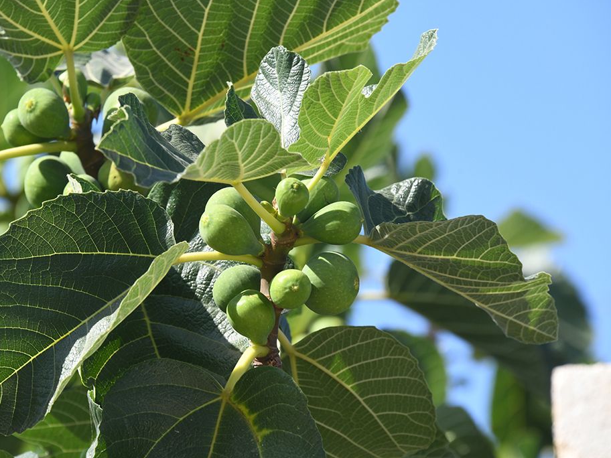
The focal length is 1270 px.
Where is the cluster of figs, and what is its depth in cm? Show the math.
Pixel: (286, 284)
Opposite edges: (214, 294), (358, 211)
Size in the image = sqrt((358 - 214)^2 + (294 - 211)^2) = 166 px
Actual size: about 8.6 cm
Depth = focal length * actual size / size in the image = 1270 * 8.6 / 166 = 65.8 cm
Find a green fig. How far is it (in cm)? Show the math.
Pixel: (331, 283)
Opposite edges: (331, 252), (331, 314)
Size in the image = 314 - 252 = 62 px
Actual size: about 3.2 cm
Depth = focal length * actual size / size in the image = 1270 * 3.2 / 62 = 65.5 cm
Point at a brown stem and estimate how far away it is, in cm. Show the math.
Pixel: (266, 276)
Opposite edges: (266, 364), (287, 224)
Size in the image = sqrt((287 - 266)^2 + (364 - 224)^2) = 142 px
Actual size: about 7.6 cm
Depth = focal length * actual size / size in the image = 1270 * 7.6 / 142 = 68.0 cm
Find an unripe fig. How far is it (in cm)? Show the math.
Pixel: (228, 232)
Opposite edges: (201, 213), (259, 252)
Size in the image = sqrt((259 - 201)^2 + (252 - 213)^2) = 70 px
Actual size: about 3.6 cm
Depth = focal length * actual size / size in the image = 1270 * 3.6 / 70 = 65.3 cm
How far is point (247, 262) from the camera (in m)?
0.683
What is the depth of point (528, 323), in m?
0.712
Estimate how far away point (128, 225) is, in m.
0.678
